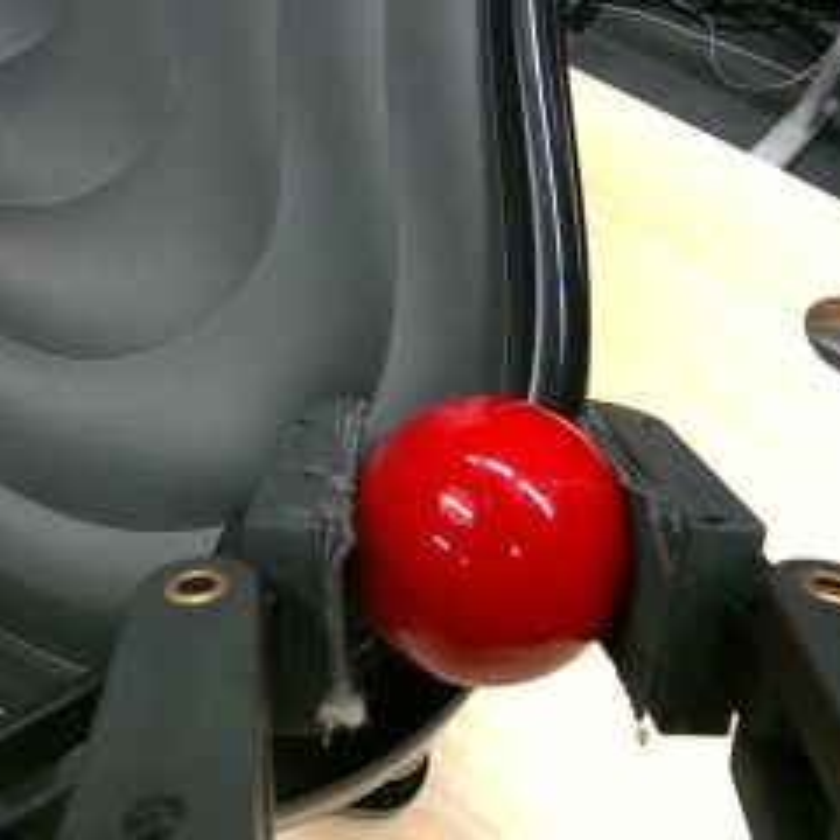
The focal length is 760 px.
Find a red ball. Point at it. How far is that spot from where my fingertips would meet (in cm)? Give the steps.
Where the fingertips would meet: at (461, 464), depth: about 11.2 cm
Red ball: at (491, 530), depth: about 8.2 cm
Forward = object depth - fingertip depth = 8.2 - 11.2 = -3.0 cm
Right of the fingertips: about 0.1 cm
Down from the fingertips: about 0.5 cm
Total distance = sqrt(forward^2 + right^2 + down^2) = sqrt((-3.0)^2 + 0.1^2 + 0.5^2) = 3.0 cm
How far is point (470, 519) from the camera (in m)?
0.082
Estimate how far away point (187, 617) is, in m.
0.065
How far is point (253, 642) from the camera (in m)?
0.062
